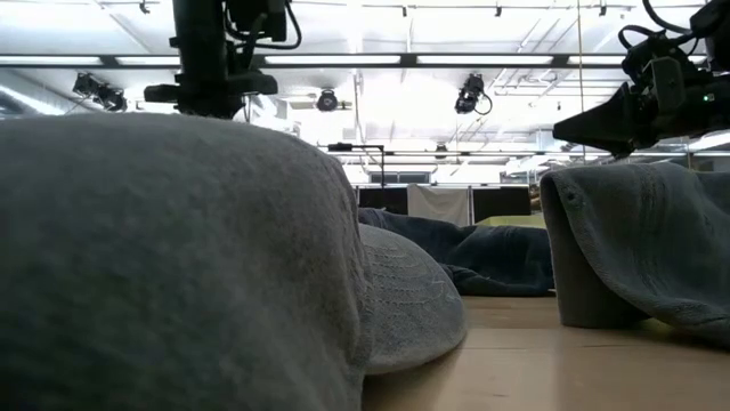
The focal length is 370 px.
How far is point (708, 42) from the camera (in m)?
0.395
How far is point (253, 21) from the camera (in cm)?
45.3
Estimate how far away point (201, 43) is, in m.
0.435
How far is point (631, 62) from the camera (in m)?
0.428
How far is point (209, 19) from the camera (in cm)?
43.5
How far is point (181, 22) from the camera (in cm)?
43.2
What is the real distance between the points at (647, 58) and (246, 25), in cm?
42.9
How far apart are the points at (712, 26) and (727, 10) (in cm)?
1.7
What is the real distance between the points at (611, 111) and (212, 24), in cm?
46.4
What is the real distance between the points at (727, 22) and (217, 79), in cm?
55.0
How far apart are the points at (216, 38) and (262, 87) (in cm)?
9.0
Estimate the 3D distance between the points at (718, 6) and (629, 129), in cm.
15.4
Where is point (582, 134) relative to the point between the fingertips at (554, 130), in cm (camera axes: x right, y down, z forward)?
1.6, 1.0, -3.0
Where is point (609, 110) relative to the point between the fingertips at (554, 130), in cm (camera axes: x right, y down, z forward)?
3.9, -1.4, -4.1
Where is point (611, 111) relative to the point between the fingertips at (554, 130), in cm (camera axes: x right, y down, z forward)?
4.1, -1.3, -4.2
